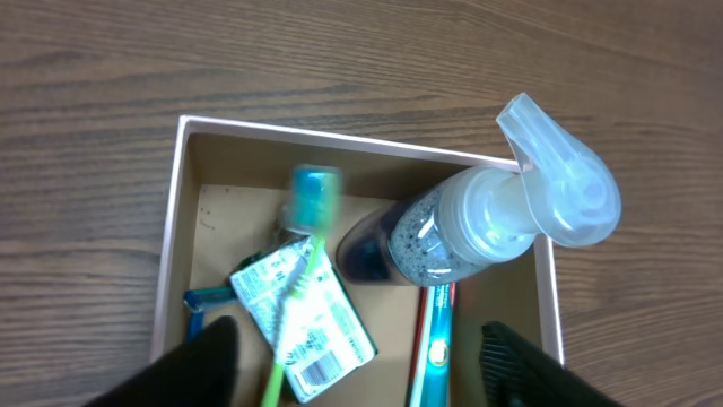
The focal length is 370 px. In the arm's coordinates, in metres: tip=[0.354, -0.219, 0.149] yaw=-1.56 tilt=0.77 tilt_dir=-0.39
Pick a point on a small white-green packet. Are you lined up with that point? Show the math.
Small white-green packet: pixel (337, 349)
Going straight down, the gripper lands at: (285, 311)
Error right in the picture ≈ 0.032 m
Error up in the picture ≈ -0.021 m
Picture right, in the arm's axes = (cos(yaw), sin(yaw)) = (cos(-1.56), sin(-1.56)) = (0.011, -1.000)
Picture up, in the arm's axes = (-sin(yaw), cos(yaw)) = (1.000, 0.011)
Move = error right × picture right + error up × picture up = 0.032 × (0.011, -1.000) + (-0.021) × (1.000, 0.011) = (-0.021, -0.032) m
Target = tip + move = (0.354, -0.219) + (-0.021, -0.032) = (0.333, -0.251) m
Length of the move = √((-0.021)² + (-0.032)²) = 0.038 m
Lined up (within 0.02 m)? 0.038 ≥ 0.02, so no
